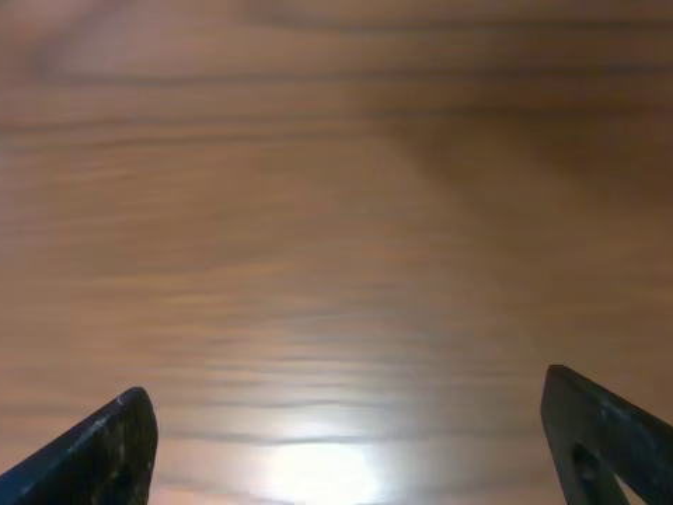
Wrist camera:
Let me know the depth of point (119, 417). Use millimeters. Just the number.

83

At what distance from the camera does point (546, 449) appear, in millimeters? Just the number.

187

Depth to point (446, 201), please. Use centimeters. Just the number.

19.5

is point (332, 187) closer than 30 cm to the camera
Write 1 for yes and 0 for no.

1

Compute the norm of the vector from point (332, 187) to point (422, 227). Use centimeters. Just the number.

4.5

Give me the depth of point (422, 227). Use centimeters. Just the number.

19.8

